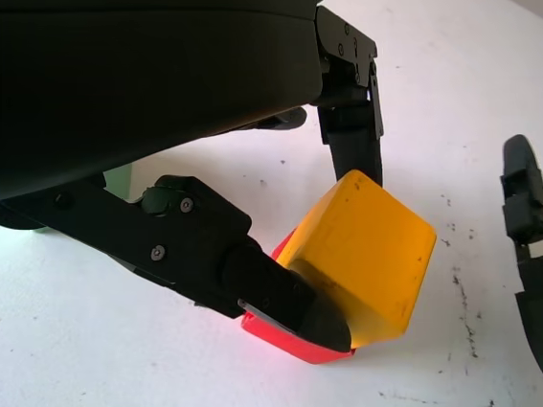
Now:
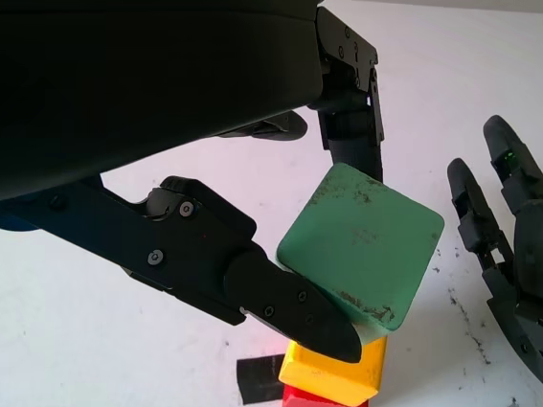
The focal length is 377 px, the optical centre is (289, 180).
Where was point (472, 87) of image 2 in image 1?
[525, 86]
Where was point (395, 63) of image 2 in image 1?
[458, 31]
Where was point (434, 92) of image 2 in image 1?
[488, 74]
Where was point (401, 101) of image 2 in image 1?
[454, 67]
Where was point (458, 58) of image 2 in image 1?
[518, 54]
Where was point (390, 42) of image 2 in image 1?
[457, 10]
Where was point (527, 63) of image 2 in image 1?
out of view
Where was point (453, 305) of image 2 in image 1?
[454, 285]
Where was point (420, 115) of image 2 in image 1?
[469, 89]
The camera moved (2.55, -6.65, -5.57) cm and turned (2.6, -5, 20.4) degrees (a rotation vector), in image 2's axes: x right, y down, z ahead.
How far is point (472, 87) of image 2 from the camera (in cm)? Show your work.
In image 1: (525, 86)
Lens distortion: small
Without the rotation = (525, 86) rotated by (-2.6, 5, -20.4) degrees = (521, 14)
Shift in y = 14 - 87 = -73 px
Pixels from centre = 14 - 180 = -166 px
Depth = (focal length * move down - pixels from centre * move ahead) / shift = (377 * (-6.65) - (-166) * (-5.57)) / (-73) = (-2507.05 - 924.62) / (-73) = -3431.67 / (-73) = 47.0 cm
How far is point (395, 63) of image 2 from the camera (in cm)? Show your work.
In image 1: (458, 31)
Lens distortion: small
Without the rotation = (458, 31) rotated by (-2.6, 5, -20.4) degrees = (433, -11)
Shift in y = -11 - 63 = -74 px
Pixels from centre = -11 - 180 = -191 px
Depth = (focal length * move down - pixels from centre * move ahead) / shift = (377 * (-6.65) - (-191) * (-5.57)) / (-74) = (-2507.05 - 1063.87) / (-74) = -3570.92 / (-74) = 48.3 cm
